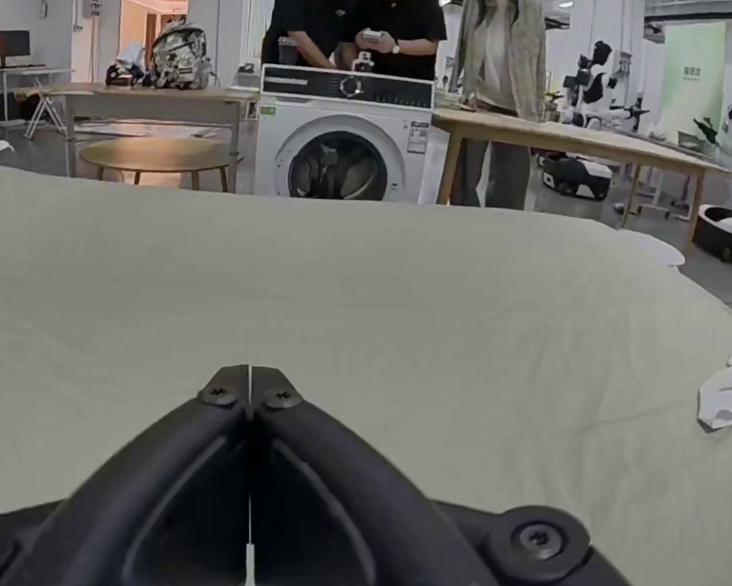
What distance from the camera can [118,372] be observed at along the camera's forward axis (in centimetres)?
33.3

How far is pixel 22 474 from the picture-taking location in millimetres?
215

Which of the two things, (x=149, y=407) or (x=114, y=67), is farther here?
(x=114, y=67)

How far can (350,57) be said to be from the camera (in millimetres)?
1829

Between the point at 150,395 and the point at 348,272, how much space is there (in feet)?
1.107

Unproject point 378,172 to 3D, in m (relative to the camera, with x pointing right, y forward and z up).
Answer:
(0.050, 1.421, 0.411)

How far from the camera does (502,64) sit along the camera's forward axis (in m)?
1.802

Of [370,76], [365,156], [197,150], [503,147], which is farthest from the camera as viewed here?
[503,147]

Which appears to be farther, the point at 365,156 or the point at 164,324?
the point at 365,156

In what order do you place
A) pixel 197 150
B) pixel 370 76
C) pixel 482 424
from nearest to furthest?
pixel 482 424 → pixel 370 76 → pixel 197 150

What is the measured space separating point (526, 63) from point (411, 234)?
155.2 centimetres

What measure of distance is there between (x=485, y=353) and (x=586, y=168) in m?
4.029

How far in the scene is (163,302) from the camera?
17.36 inches

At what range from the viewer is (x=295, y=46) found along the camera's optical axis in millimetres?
1576

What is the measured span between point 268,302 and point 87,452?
277 millimetres

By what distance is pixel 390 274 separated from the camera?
0.613m

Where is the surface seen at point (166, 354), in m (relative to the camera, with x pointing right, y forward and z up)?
(-0.186, 0.372, -0.066)

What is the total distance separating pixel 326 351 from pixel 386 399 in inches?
3.31

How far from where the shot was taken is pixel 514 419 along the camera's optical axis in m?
0.388

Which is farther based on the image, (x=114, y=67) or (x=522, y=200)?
(x=522, y=200)

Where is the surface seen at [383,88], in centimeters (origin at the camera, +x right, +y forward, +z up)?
(8.0, 124.7, 64.8)

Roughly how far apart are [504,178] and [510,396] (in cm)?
204.0

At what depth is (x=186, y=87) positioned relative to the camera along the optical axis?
1.308m
